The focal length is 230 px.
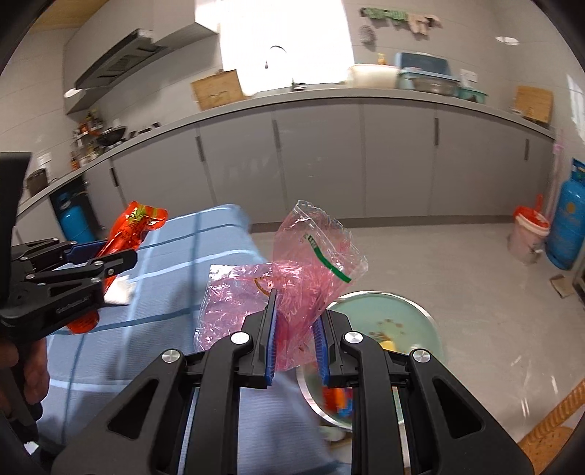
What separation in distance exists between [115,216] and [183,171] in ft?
2.912

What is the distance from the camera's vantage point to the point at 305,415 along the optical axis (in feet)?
0.538

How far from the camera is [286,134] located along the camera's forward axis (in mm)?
1038

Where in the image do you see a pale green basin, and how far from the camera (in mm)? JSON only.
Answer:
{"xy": [395, 311], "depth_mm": 348}

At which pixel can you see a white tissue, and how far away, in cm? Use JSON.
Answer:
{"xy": [119, 291], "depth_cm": 26.5}

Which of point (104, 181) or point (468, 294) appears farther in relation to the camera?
point (104, 181)

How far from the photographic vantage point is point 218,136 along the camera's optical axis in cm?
106.8

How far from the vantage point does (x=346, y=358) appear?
2.76 inches

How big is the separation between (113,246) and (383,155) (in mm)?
1158

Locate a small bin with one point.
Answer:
(528,230)

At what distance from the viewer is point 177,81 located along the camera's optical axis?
4.404 feet

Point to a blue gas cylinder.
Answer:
(569, 219)

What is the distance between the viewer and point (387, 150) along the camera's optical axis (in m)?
1.015

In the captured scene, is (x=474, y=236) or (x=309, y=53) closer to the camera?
(x=474, y=236)

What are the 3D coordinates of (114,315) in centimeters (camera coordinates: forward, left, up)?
(24.8, 27.0, -11.4)

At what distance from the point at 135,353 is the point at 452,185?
1471mm

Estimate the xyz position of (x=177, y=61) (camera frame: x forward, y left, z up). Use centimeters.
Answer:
(123.9, 95.7, 147.3)

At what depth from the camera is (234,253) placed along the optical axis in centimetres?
34.9

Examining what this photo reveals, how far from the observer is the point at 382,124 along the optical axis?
3.096 ft

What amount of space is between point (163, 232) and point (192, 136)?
87.5cm

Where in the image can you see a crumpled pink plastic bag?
(311, 263)
